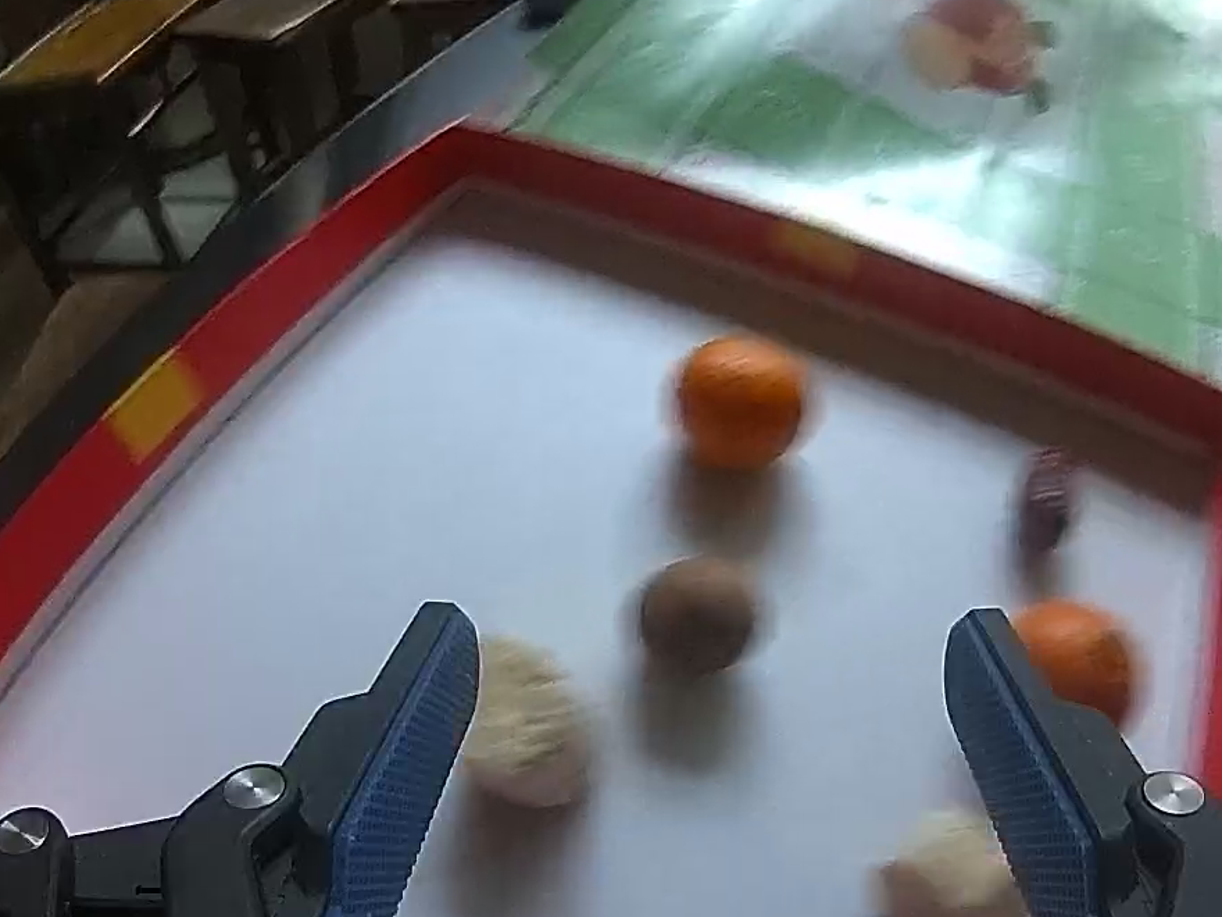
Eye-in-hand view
Q1. Drawing a vertical line through the brown round fruit located at (x=700, y=612), how many of the dark red fruit located at (x=1047, y=491) and the brown round fruit located at (x=700, y=612) lie strictly to its left in the picture: one or none? Answer in JSON.
A1. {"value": "none"}

Q2. Does nudging the dark red fruit located at (x=1047, y=491) on its right side, as the camera sees it, move it closer or farther, relative to the brown round fruit located at (x=700, y=612)? Answer in JSON.
A2. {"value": "closer"}

